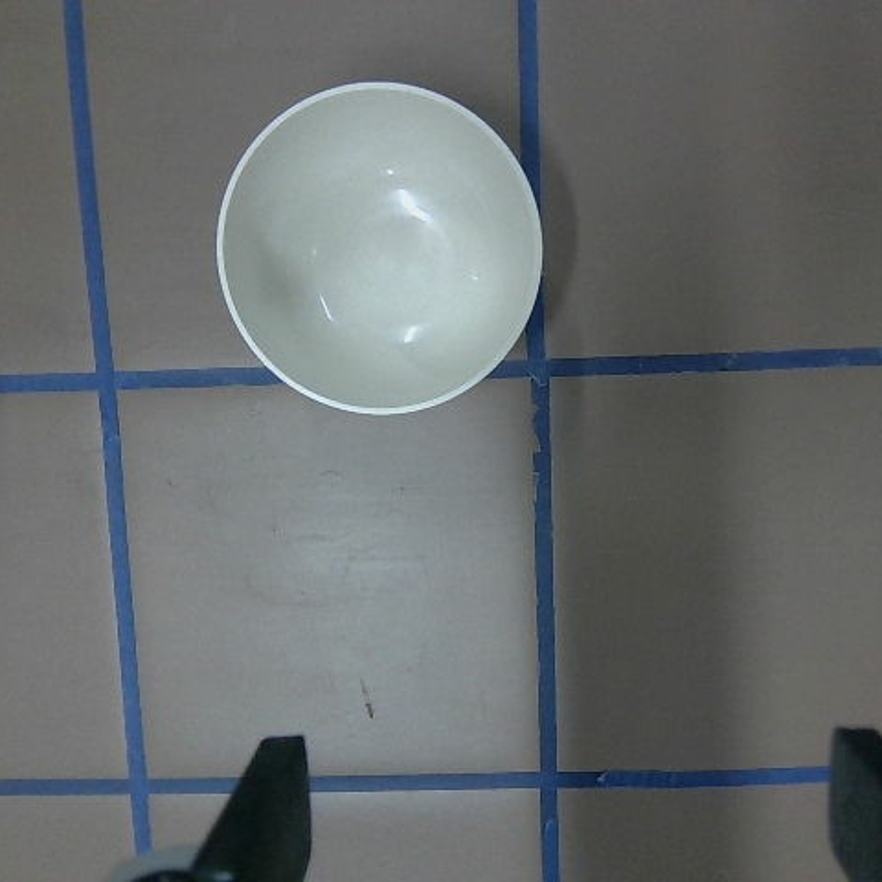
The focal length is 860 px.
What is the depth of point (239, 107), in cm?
45.7
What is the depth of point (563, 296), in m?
0.469
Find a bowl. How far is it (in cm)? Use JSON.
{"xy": [379, 243], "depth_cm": 46.5}
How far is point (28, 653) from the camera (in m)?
0.511
